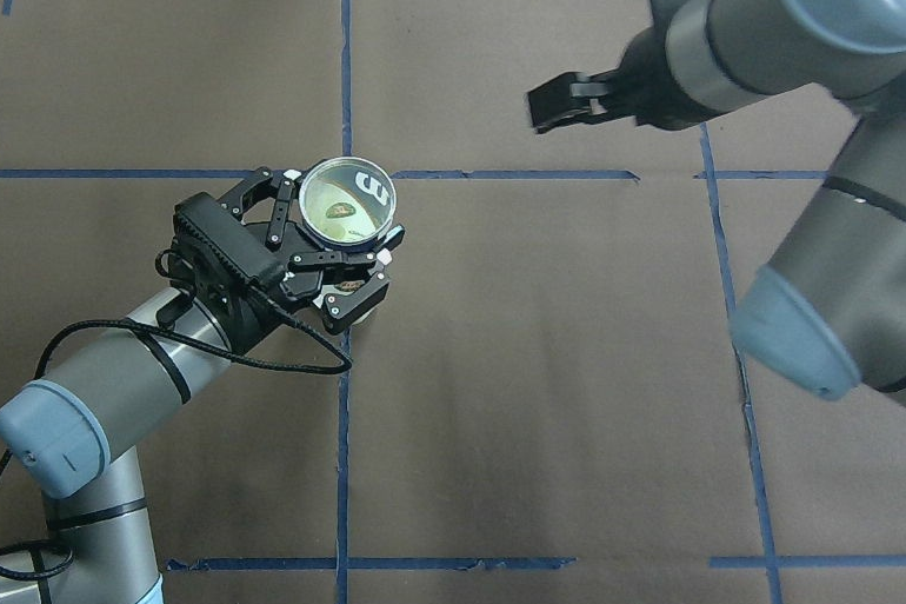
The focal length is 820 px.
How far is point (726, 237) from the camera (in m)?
0.87
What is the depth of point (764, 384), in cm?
82.0
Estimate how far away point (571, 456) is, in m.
0.79
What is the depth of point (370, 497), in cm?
77.6
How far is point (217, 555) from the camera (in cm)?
75.9
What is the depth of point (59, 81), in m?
0.94
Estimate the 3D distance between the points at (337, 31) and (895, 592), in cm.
80.4
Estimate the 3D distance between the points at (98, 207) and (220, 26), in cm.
26.2
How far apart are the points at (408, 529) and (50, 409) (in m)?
0.37
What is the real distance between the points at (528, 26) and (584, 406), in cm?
45.2
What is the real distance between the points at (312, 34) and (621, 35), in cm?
36.5
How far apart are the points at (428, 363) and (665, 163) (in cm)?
34.9
